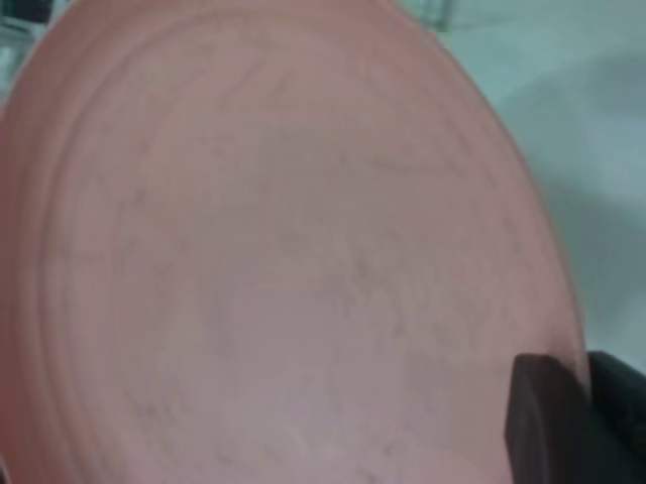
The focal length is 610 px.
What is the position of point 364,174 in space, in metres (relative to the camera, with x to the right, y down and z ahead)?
(0.012, -0.018, 0.155)

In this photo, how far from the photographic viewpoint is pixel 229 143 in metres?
0.176

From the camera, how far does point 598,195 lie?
24.0cm

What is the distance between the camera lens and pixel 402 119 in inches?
5.76

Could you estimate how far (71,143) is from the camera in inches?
8.05

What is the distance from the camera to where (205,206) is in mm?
184

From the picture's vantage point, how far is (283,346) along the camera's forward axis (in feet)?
0.568

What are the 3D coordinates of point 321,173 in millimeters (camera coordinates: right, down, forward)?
(1, -19, 161)

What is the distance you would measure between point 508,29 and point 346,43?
0.156m

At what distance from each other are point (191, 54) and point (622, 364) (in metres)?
0.135

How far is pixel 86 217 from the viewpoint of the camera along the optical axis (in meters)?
0.207

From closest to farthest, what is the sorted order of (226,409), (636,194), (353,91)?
1. (353,91)
2. (226,409)
3. (636,194)

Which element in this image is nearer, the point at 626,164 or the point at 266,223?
the point at 266,223

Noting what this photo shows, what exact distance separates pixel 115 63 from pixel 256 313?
8.9 centimetres

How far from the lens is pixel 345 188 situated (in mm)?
158

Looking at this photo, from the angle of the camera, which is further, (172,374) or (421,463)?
(172,374)

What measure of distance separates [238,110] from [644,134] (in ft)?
0.493

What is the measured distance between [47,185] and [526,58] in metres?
0.200

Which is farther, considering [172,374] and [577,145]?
[577,145]

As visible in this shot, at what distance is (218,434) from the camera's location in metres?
0.186

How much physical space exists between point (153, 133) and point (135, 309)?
57 mm

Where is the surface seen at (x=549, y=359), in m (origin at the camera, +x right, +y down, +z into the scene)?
(0.045, 0.022, 0.121)

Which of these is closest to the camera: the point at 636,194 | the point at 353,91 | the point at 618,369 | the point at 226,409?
the point at 618,369
